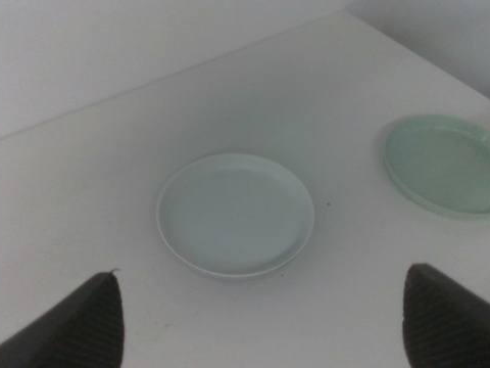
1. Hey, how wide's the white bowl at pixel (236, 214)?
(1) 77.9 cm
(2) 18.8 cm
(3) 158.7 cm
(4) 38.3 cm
2
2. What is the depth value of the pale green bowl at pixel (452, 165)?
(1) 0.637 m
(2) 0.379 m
1
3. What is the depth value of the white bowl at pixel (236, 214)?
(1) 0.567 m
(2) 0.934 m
1
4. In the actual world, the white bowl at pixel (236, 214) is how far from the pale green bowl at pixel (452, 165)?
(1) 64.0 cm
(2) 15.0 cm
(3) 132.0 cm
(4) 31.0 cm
4
